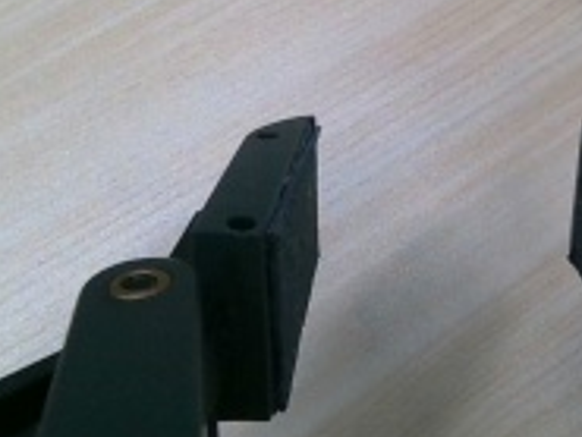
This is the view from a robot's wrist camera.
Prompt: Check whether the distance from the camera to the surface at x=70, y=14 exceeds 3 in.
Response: yes

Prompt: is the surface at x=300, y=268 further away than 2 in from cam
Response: yes

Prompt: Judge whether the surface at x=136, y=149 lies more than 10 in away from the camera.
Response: no

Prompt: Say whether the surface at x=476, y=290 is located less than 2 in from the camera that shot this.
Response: no

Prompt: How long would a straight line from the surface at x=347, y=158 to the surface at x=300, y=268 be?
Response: 2.0 in

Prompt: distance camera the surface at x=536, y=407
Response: 4.6 in

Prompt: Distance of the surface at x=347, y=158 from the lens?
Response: 5.4 in

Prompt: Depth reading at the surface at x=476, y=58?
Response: 5.6 in

